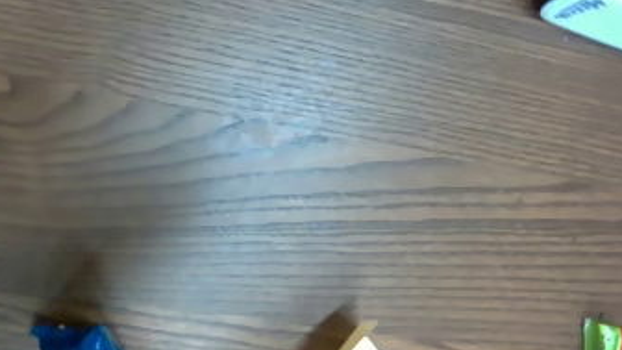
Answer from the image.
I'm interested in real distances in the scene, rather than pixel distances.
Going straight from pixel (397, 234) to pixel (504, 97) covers 113 mm.
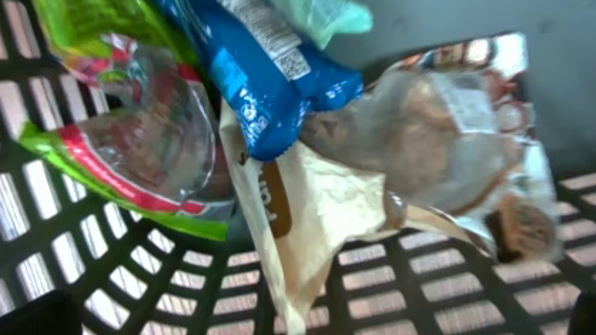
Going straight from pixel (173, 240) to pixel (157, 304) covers 55 mm.
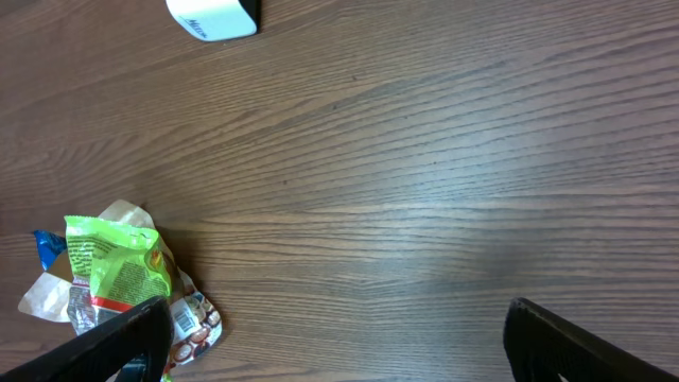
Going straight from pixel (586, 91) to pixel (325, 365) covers 347 mm.
